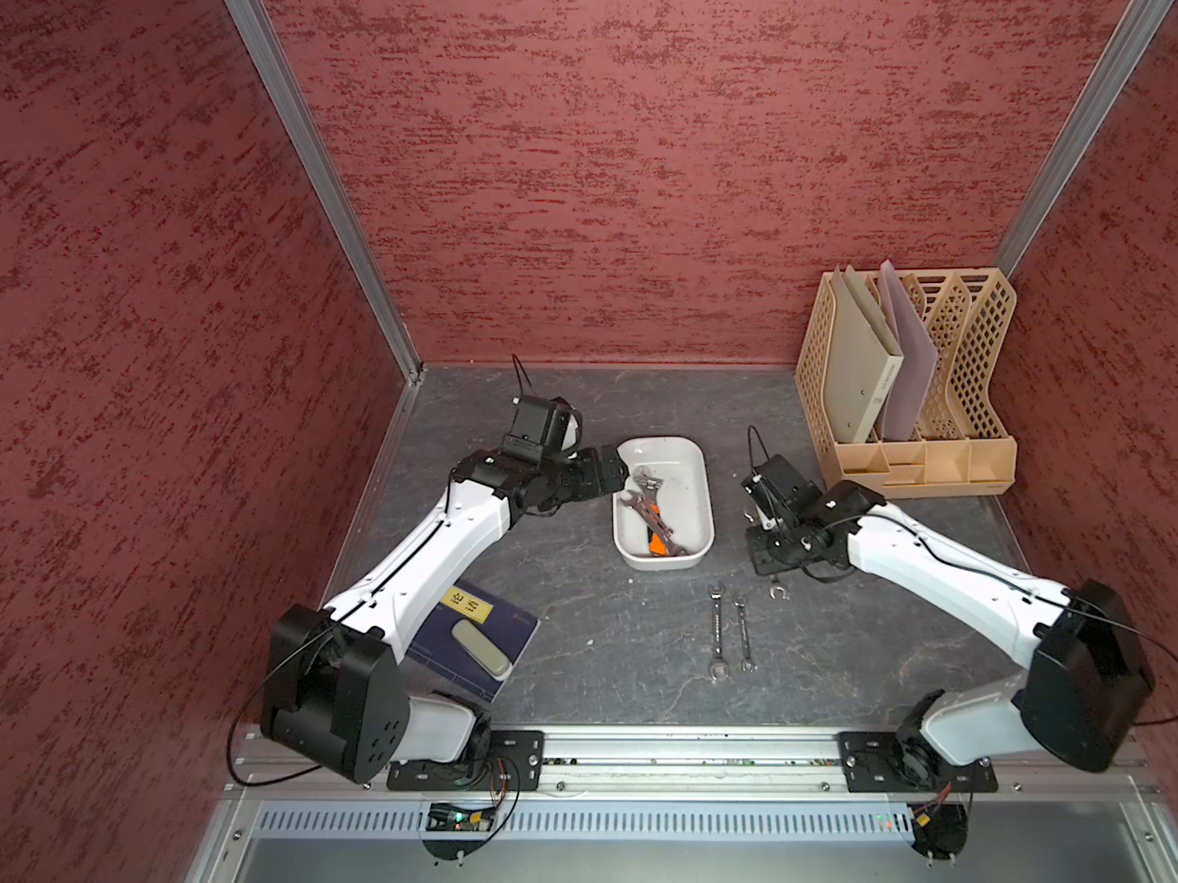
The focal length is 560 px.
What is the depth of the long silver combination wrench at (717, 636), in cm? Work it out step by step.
Opposite edges: (717, 588), (717, 683)
True span ≈ 14.1 cm
Apparent span = 683 − 588 = 95 px
Distance from the camera = focal length × true span / apparent span = 560 × 14.1 / 95 = 83.1 cm
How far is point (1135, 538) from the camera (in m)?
0.777
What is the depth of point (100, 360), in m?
0.564
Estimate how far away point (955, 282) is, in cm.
101.1
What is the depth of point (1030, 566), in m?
0.992
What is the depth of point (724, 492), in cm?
103.3
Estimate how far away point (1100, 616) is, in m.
0.431
